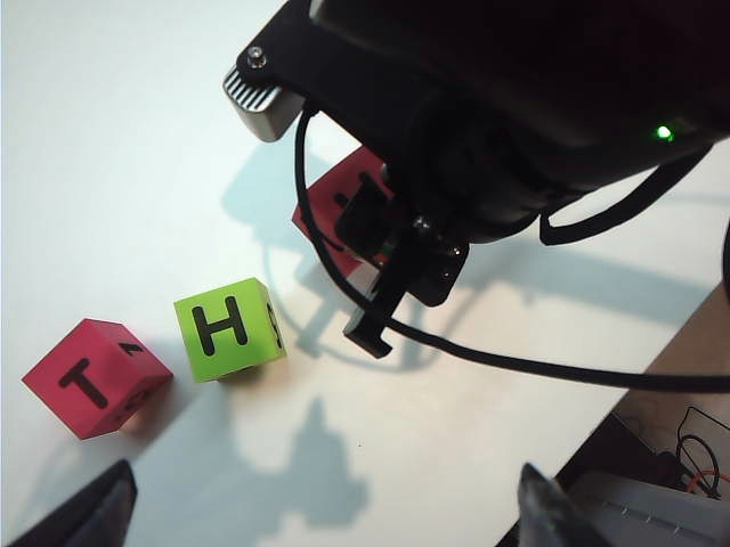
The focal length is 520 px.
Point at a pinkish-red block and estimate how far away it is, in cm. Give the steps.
Pixel: (97, 376)
Endpoints: (61, 340), (132, 413)
Size in pixels = √((132 − 61)² + (413 − 340)²) = 102 px
Real size ≈ 6.2 cm
Depth = focal length × real size ÷ size in pixels = 520 × 6.2 ÷ 102 = 31.6 cm
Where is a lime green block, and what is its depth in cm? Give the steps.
Pixel: (229, 329)
Endpoints: (185, 343), (273, 315)
Size in pixels = √((273 − 185)² + (343 − 315)²) = 92 px
Real size ≈ 5.4 cm
Depth = focal length × real size ÷ size in pixels = 520 × 5.4 ÷ 92 = 30.5 cm
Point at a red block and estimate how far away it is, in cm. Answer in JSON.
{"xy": [340, 181], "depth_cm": 28.5}
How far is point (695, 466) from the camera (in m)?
1.060
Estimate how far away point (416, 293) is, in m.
0.217
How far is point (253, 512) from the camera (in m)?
0.342
